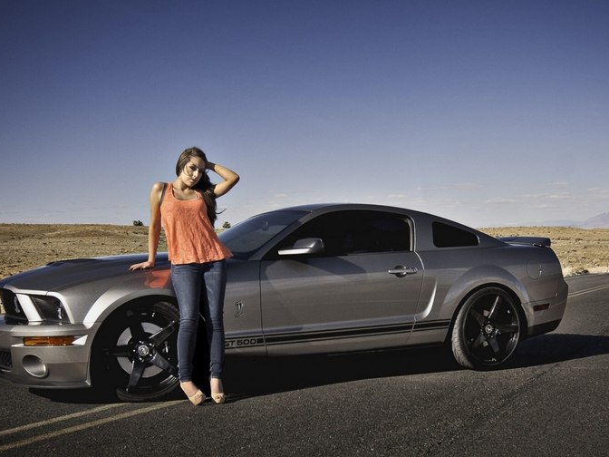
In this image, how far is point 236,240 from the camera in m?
5.68

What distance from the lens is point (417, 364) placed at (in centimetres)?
627

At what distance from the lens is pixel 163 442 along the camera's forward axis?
12.8 feet

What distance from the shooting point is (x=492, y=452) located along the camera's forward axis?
12.2 ft

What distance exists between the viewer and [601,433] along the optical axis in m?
4.06

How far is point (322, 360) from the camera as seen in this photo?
211 inches

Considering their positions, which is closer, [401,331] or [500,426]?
[500,426]

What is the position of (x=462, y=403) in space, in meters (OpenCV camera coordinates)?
(1.18, 1.30, 4.77)

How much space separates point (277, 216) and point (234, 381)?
1.53 meters

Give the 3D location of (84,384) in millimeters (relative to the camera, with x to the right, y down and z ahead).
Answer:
(-1599, 1131, 4582)

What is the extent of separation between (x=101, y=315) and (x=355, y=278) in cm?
208

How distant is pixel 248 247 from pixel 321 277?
68 cm

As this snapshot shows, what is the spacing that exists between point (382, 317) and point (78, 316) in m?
2.51

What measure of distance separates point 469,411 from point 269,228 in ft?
7.40

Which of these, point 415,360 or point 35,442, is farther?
point 415,360

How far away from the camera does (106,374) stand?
4.70 m

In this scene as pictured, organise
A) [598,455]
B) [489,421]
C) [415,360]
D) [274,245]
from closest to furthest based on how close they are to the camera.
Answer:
[598,455] < [489,421] < [274,245] < [415,360]

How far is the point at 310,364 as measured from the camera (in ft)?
17.6

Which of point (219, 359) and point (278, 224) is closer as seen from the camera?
point (219, 359)

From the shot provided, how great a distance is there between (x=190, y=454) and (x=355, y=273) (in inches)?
88.3

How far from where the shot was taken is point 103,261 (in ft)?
17.1

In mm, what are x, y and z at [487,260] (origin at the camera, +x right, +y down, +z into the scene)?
(1726, 305, 6062)

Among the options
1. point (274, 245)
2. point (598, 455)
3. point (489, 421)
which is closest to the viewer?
point (598, 455)
